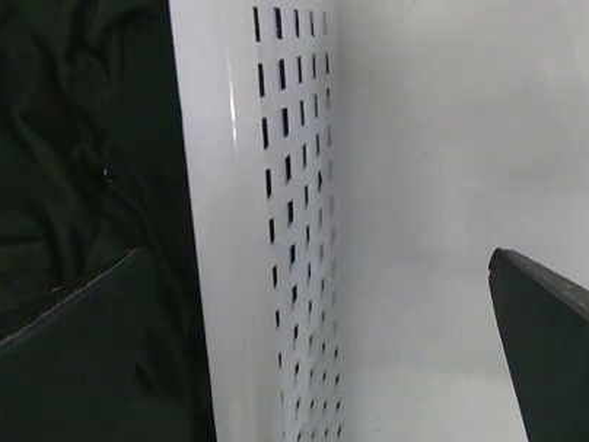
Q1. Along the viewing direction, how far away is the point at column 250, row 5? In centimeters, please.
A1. 7.7 cm

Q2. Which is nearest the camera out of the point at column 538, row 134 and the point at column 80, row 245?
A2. the point at column 538, row 134

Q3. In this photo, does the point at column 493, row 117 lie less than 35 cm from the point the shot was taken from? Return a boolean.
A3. true

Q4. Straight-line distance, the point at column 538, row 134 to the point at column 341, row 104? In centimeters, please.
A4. 6.2 cm

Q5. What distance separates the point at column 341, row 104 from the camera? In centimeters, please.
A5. 18.6 cm

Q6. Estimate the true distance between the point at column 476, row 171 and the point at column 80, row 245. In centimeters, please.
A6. 12.4 cm

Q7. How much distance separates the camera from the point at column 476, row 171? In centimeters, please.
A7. 17.0 cm

